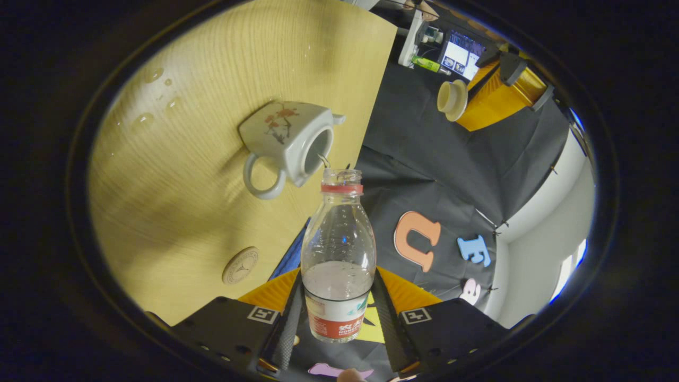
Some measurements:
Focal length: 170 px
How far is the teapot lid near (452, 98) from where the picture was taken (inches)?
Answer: 3.9
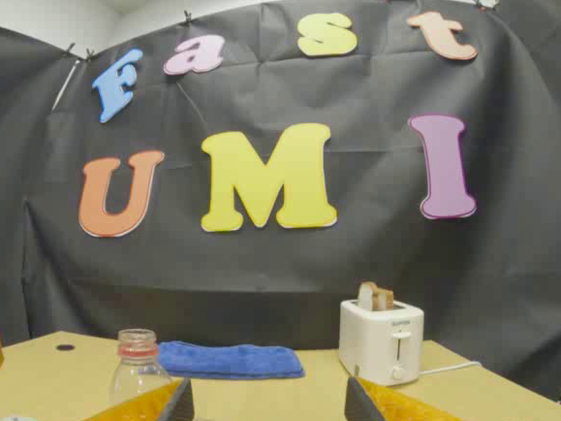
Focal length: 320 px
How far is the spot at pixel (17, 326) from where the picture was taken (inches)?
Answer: 28.9
